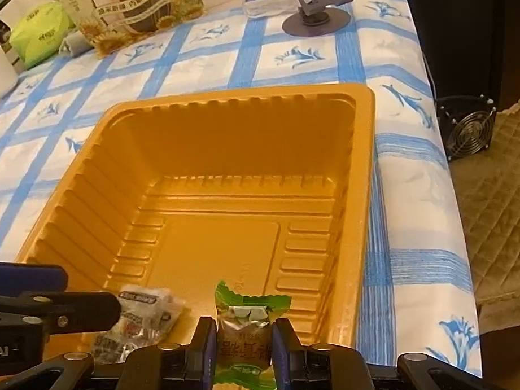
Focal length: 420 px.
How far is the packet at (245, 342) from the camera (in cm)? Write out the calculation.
Physical size ≈ 3.0 cm
Edges: (239, 384), (252, 296)
Apparent size = √((252 − 239)² + (384 − 296)²) = 89 px
Depth = focal length × physical size / apparent size = 420 × 3.0 / 89 = 14.2 cm
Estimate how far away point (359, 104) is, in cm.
26.1
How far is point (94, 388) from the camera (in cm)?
8.4
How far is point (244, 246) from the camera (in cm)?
29.5
